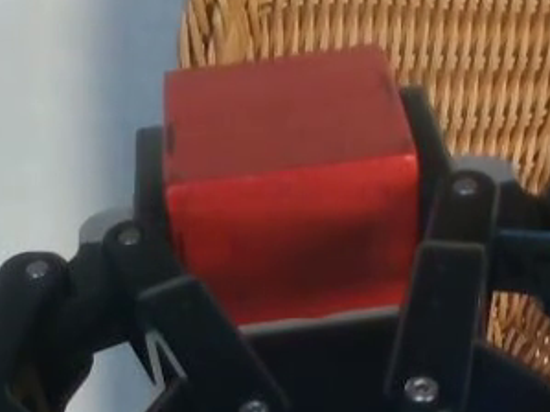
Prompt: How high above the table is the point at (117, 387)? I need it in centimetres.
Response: 0.0 centimeters

